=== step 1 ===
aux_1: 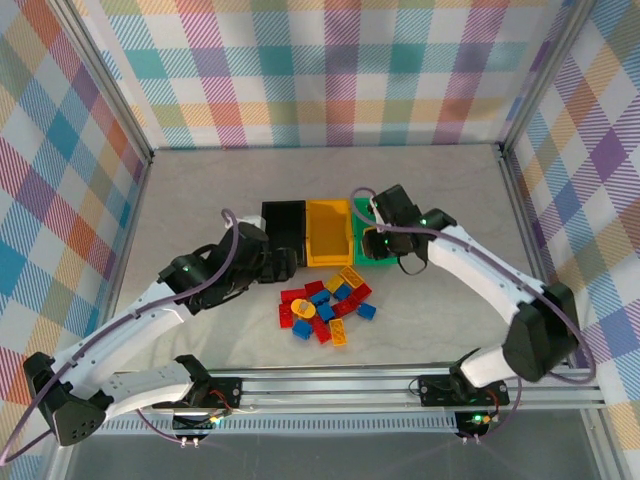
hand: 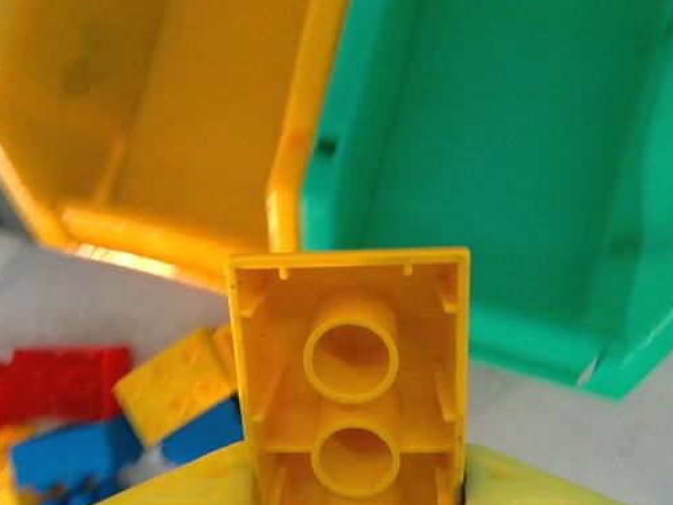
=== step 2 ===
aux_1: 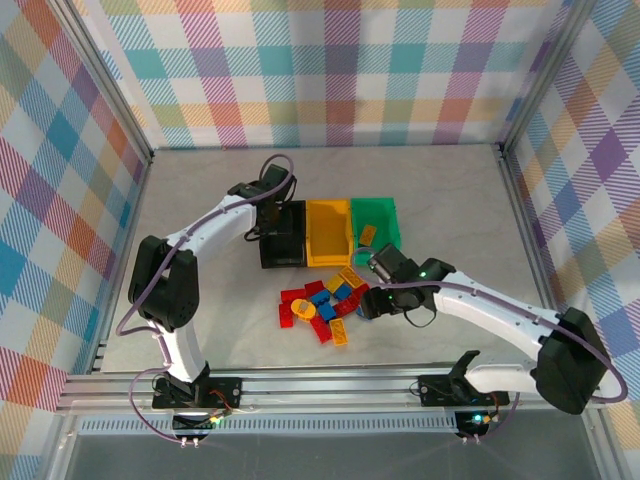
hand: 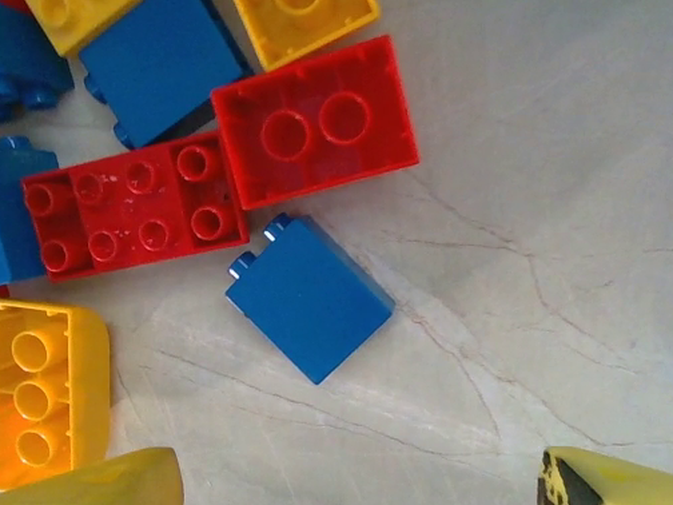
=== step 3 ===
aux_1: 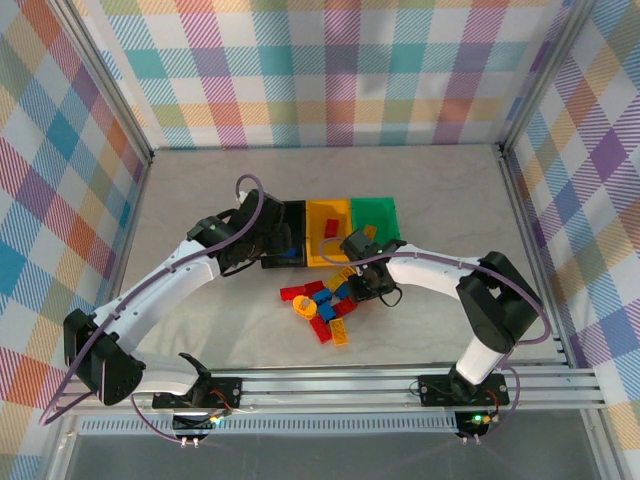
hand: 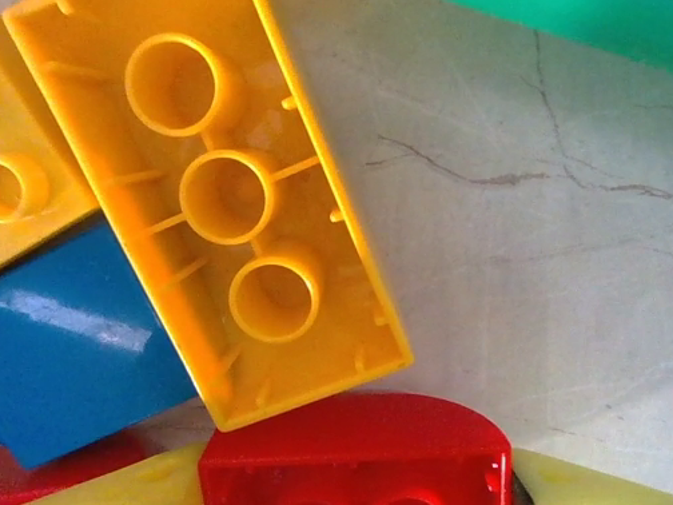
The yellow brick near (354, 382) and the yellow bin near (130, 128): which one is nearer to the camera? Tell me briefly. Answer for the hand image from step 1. The yellow brick is closer to the camera.
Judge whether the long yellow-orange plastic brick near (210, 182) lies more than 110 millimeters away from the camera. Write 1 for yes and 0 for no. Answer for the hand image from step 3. 0
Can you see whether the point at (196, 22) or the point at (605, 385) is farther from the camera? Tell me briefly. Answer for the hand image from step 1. The point at (196, 22) is further.
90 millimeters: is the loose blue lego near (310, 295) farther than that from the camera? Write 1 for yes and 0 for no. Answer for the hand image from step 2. 1
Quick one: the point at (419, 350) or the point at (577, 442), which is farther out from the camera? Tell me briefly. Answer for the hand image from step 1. The point at (577, 442) is further away.
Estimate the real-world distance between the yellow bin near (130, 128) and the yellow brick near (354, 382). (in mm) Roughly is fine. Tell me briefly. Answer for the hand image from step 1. Just about 213 millimeters.
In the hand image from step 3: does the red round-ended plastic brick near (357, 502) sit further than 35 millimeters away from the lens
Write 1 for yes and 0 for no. 1
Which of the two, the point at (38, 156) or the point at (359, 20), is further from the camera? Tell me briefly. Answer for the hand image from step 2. My answer is the point at (38, 156).
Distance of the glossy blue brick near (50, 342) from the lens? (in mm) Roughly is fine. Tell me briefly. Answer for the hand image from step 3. Maybe 85 millimeters.
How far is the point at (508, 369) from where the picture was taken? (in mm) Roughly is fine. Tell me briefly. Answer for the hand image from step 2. 156 millimeters or so.
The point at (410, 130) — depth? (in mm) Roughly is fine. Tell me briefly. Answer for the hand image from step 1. Looks like 229 millimeters.
